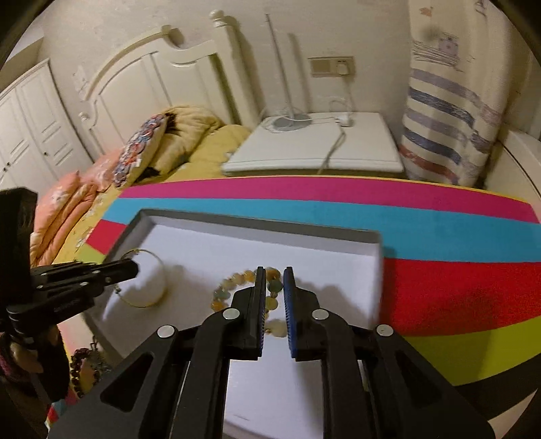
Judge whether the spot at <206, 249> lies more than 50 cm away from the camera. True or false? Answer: False
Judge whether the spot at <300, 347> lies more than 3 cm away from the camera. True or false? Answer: True
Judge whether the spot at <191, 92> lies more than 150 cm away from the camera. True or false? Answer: False
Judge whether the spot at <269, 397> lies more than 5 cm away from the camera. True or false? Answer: True
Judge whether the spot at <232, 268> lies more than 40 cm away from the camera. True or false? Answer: False
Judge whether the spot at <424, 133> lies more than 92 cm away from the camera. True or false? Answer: False
